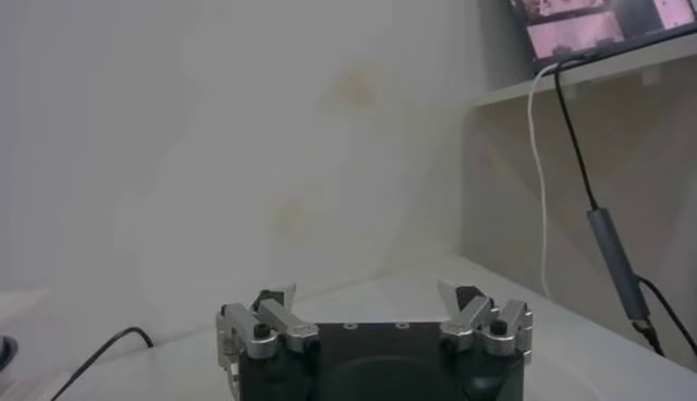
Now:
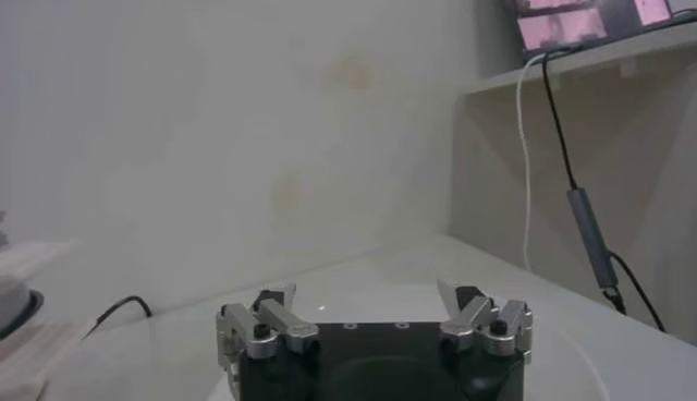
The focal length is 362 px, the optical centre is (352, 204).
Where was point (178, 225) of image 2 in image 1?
[177, 251]
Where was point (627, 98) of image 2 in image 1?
[649, 105]
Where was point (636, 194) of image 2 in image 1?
[663, 206]
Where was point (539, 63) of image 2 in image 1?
[551, 74]
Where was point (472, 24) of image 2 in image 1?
[478, 34]
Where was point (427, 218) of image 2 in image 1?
[437, 238]
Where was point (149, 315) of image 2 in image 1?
[150, 345]
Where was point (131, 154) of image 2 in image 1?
[128, 180]
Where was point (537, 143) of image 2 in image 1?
[552, 155]
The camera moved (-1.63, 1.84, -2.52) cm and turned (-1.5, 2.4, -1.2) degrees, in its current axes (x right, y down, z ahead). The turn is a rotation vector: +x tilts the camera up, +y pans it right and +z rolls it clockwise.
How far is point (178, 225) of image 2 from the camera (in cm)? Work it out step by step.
In image 1: (177, 251)
Lens distortion: small
With the camera's turn undone = (177, 251) rotated by (1.5, -2.4, 1.2) degrees = (158, 238)
Parallax in x = 158 − 178 = -20 px
Pixels from centre = 158 − 352 = -194 px
Depth = (focal length × move right − pixels from centre × move ahead) / parallax = (362 × (-1.63) − (-194) × (-2.52)) / (-20) = (-590.06 − 488.88) / (-20) = -1078.94 / (-20) = 53.9 cm
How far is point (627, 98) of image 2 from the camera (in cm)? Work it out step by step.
In image 1: (649, 105)
Lens distortion: small
With the camera's turn undone = (649, 105) rotated by (1.5, -2.4, 1.2) degrees = (628, 104)
Parallax in y = 104 − 98 = 6 px, too small to triangulate
Depth by eye ≈ 69.6 cm
